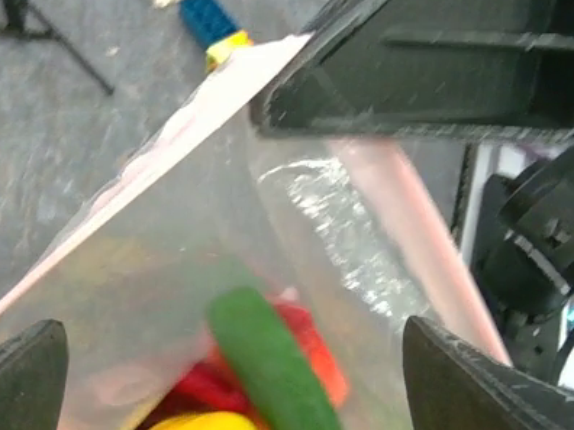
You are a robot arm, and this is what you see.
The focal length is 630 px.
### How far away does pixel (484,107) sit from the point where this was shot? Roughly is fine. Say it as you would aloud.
one hundred sixty-nine millimetres

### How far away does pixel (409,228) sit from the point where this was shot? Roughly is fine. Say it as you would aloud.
one hundred seventy-five millimetres

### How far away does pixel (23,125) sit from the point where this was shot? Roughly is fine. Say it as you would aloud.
five hundred twelve millimetres

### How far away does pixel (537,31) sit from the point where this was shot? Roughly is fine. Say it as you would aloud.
one hundred sixty-four millimetres

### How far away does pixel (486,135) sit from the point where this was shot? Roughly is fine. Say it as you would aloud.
one hundred sixty-five millimetres

